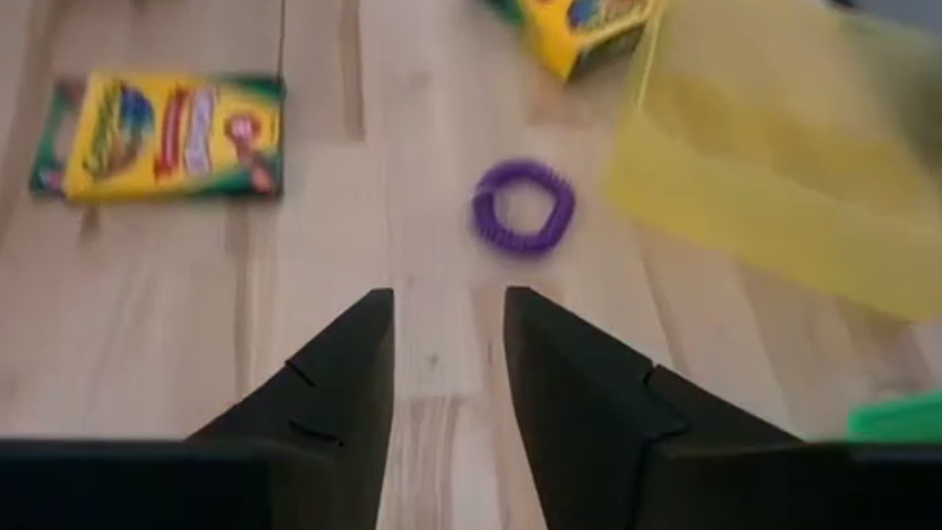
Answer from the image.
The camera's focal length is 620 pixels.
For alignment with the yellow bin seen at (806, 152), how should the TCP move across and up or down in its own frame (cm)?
22.1 cm to the right, 3.5 cm down
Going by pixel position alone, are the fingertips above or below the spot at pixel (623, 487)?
above
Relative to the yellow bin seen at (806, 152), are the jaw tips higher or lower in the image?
lower
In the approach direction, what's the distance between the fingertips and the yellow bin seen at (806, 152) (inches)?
9.4 in
